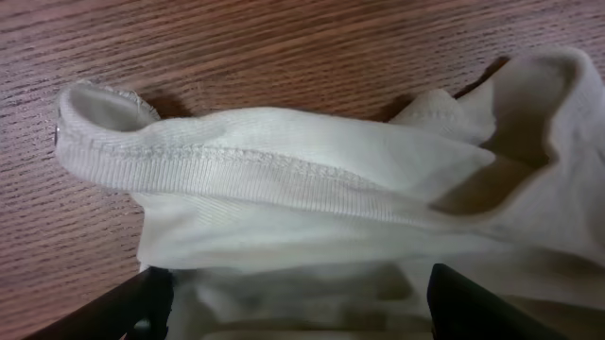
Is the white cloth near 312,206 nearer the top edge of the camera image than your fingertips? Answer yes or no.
yes
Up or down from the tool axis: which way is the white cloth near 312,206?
up
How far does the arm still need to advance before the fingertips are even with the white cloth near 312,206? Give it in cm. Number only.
0.9
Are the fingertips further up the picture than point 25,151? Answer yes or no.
no
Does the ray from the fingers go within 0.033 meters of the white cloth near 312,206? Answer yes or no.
yes
